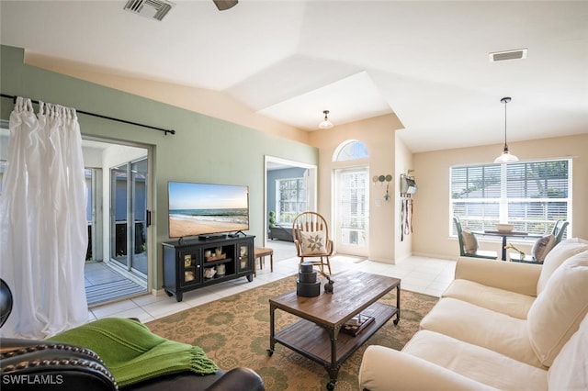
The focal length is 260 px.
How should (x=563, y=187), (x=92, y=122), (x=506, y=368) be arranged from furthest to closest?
(x=563, y=187) → (x=92, y=122) → (x=506, y=368)

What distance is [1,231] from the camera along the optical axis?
223cm

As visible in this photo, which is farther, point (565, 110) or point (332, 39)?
point (565, 110)

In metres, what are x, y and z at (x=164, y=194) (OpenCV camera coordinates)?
(-1.72, -0.02, 3.41)

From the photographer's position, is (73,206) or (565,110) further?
(565,110)

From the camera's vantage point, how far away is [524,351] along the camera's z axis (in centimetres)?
134

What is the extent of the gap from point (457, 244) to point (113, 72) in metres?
6.43

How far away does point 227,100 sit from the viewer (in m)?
4.45

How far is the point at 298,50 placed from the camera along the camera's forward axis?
3158 millimetres

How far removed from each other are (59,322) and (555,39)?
209 inches

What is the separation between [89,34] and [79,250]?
6.86 ft

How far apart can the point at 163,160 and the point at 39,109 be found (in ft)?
4.03

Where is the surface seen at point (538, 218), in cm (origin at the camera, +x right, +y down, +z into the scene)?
(445, 43, 465)

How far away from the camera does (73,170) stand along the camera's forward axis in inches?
101

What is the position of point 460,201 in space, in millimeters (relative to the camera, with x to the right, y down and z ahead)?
(3516, 126, 5398)

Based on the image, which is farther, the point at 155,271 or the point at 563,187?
the point at 563,187

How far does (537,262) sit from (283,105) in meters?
4.34

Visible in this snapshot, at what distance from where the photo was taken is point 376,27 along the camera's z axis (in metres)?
2.55

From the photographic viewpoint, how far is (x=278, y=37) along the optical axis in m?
2.83

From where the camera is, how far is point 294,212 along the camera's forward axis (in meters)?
8.27

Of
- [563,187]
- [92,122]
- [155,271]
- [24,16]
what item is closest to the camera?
[24,16]

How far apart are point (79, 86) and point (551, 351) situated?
4252 mm

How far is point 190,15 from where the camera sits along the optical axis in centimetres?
236
